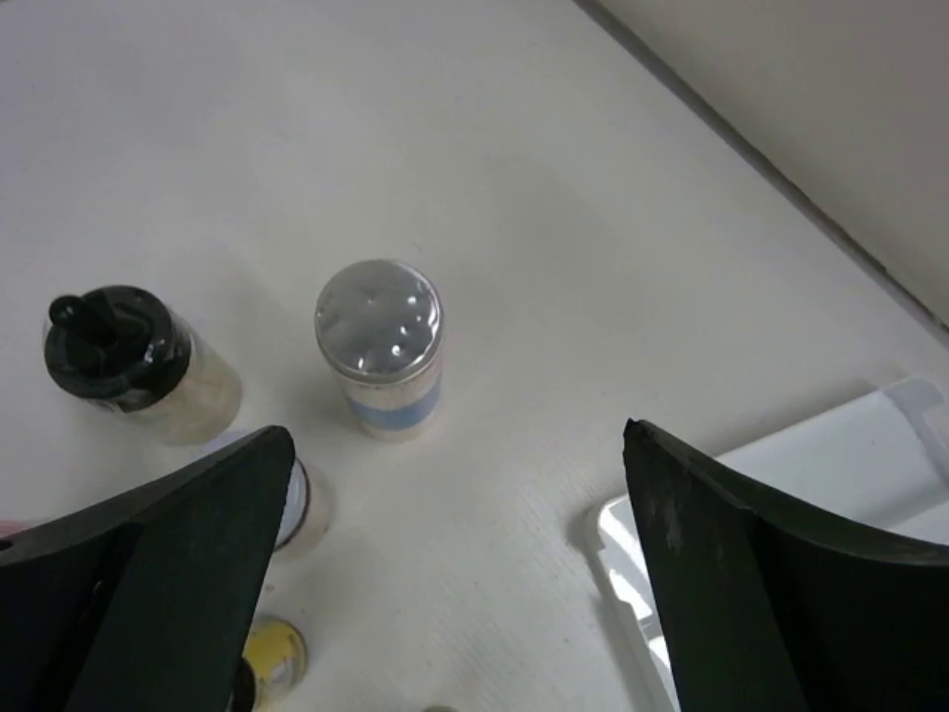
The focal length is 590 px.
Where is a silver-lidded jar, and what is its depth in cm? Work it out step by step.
Pixel: (380, 319)
Edges: (322, 350), (441, 350)
Size in the image = 441 - 322 = 119 px
Real size ≈ 5.1 cm
Depth = focal length × real size / size in the image = 590 × 5.1 / 119 = 25.3 cm
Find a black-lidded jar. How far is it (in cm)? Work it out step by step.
Pixel: (120, 352)
Edges: (116, 412), (168, 308)
Size in the image = √((168 - 116)² + (412 - 308)²) = 116 px
Real size ≈ 5.7 cm
Depth = focal length × real size / size in the image = 590 × 5.7 / 116 = 29.0 cm
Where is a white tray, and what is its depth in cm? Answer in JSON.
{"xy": [868, 460], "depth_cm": 40.6}
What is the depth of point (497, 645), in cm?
35.3
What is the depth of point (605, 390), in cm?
41.2
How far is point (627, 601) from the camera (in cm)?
35.3
